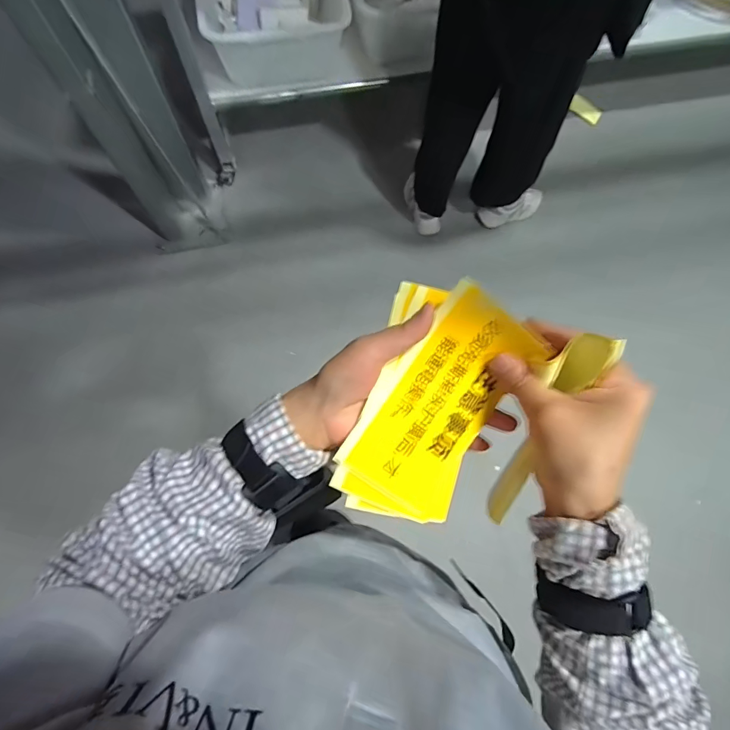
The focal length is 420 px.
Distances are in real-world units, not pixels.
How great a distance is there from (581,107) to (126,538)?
2111 millimetres

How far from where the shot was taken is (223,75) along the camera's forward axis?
3.918 ft

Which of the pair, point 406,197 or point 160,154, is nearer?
point 160,154

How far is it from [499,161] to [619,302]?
61.8cm

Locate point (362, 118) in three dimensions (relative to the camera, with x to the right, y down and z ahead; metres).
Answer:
(-0.008, -0.846, 1.438)

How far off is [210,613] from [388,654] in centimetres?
9.8

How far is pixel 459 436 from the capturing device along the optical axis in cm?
30.5

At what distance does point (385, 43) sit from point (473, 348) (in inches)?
52.62

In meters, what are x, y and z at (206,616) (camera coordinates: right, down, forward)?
(-0.083, 0.132, 0.222)

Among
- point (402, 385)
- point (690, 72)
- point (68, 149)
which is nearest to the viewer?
point (402, 385)

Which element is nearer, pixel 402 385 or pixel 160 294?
pixel 402 385

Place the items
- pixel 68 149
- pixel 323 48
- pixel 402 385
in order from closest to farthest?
pixel 402 385, pixel 323 48, pixel 68 149

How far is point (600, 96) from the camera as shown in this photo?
74.18 inches

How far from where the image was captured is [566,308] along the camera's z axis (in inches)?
61.22

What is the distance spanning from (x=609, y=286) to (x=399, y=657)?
4.976ft

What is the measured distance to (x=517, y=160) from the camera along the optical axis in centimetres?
122.5

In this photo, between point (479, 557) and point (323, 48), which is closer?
point (479, 557)

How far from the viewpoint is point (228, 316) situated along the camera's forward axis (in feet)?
4.89

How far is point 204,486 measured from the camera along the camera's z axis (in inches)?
11.64

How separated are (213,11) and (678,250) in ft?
5.01

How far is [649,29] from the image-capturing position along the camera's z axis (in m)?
1.43

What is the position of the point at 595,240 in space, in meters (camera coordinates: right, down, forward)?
(0.799, -0.431, 1.470)

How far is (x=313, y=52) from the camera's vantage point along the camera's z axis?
119.8cm
